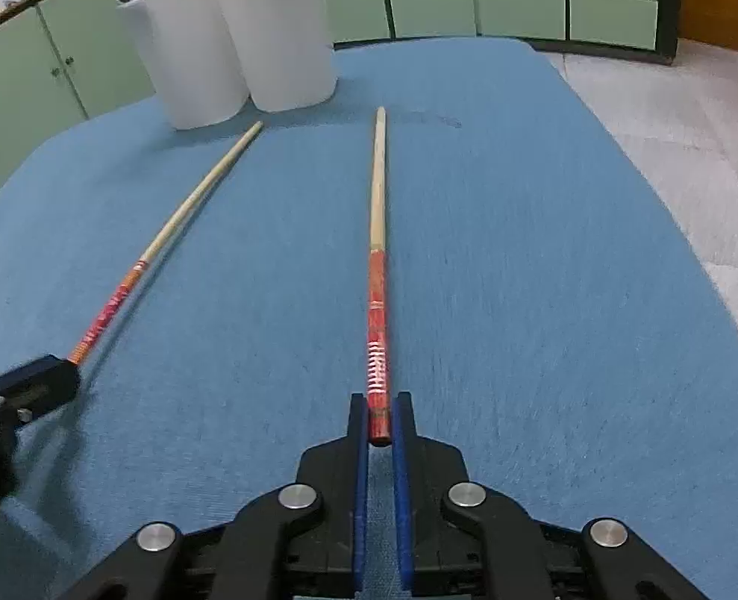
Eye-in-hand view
How far off is point (x=104, y=385) from whoever took this picture?
A) 8.6 centimetres
B) 12.3 centimetres
C) 17.6 centimetres

C)

For this image, is the camera closer to point (x=304, y=353) or not, when compared with point (x=115, y=165)?
A) Yes
B) No

A)

Farther one, point (x=618, y=455) or point (x=170, y=416)?
A) point (x=618, y=455)
B) point (x=170, y=416)

B)

How far away from the viewer does point (x=130, y=63) sit?
A) 149.6 centimetres
B) 82.0 centimetres
C) 273.0 centimetres
D) 45.0 centimetres

A)

Depth estimate for point (x=321, y=501), please.
A) 7.9 centimetres
B) 2.7 centimetres
C) 3.9 centimetres
D) 5.6 centimetres

A)

